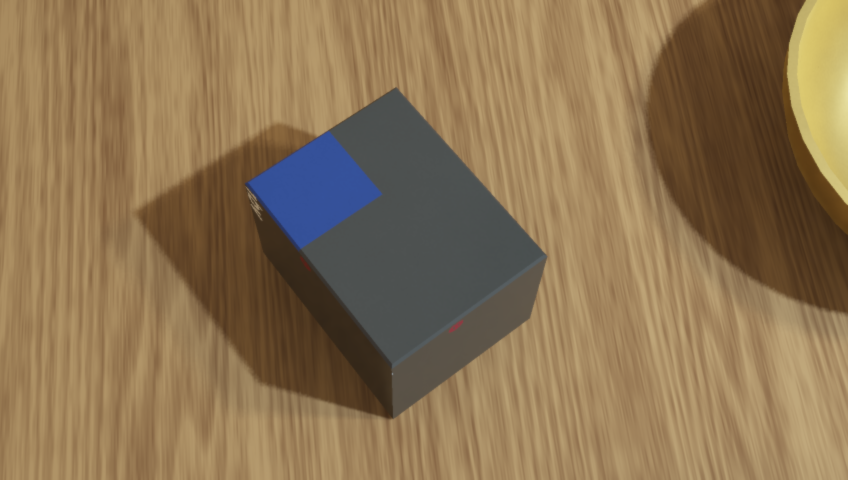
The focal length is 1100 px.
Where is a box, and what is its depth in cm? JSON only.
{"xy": [396, 249], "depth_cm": 30.3}
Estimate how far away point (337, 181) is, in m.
0.312
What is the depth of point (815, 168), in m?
0.322
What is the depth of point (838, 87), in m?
0.375
